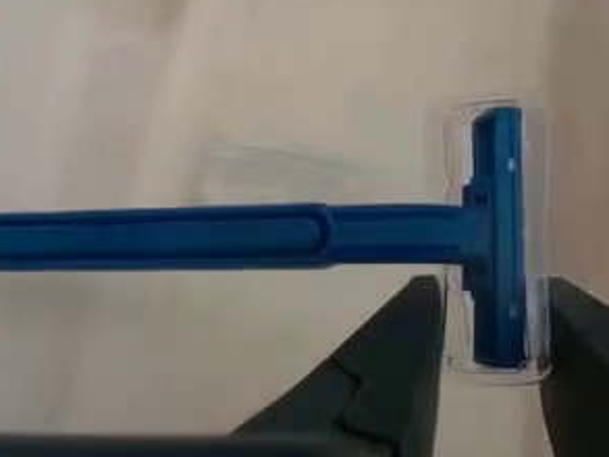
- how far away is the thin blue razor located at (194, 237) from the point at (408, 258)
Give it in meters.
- 0.030 m
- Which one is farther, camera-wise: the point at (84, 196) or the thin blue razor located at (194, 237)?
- The point at (84, 196)
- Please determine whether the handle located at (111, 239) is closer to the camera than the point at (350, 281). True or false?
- True
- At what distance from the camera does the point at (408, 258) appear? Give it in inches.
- 3.8 in
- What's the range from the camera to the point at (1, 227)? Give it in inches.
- 4.1 in
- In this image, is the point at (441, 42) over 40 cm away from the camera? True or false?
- False
